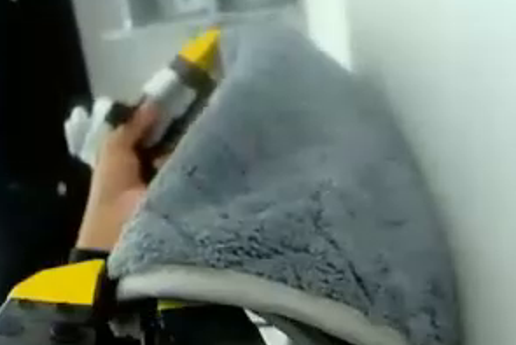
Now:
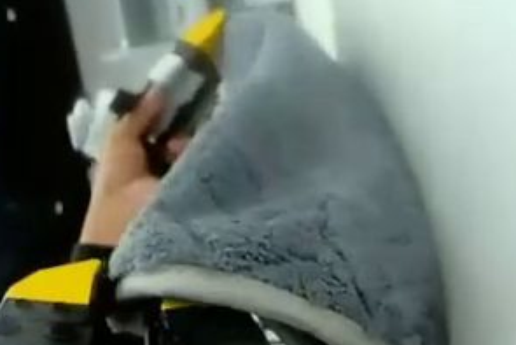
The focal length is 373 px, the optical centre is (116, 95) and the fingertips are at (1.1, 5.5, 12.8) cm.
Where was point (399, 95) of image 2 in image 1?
[404, 75]
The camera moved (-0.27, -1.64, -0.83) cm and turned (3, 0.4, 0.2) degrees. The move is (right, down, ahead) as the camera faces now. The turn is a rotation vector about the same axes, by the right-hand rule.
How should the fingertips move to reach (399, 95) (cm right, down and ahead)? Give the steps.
In image 1: (404, 75)
Lens distortion: too large to triangulate
Estimated depth: about 15.0 cm
Right of the camera: about 14.4 cm
Down from the camera: about 0.0 cm
Offset = (right, down, depth) - fingertips = (14.4, 0.0, 15.0) - (1.1, 5.5, 12.8) = (13.3, -5.5, 2.2) cm
Between the fingers? no
